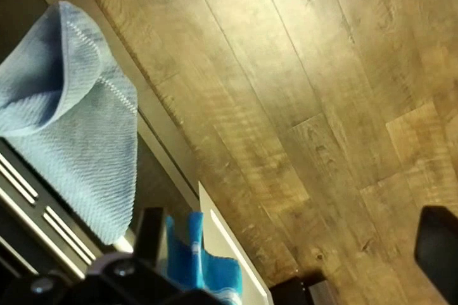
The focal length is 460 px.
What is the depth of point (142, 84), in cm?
123.5
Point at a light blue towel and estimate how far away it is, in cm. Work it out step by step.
Location: (54, 100)
Edges: (14, 48), (135, 169)
Apparent size = √((135 − 14)² + (169 − 48)²) = 171 px
True size ≈ 20.3 cm
Distance from the camera = focal length × true size ÷ apparent size = 460 × 20.3 ÷ 171 = 54.6 cm
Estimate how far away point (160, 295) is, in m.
0.103
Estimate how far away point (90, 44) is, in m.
0.623
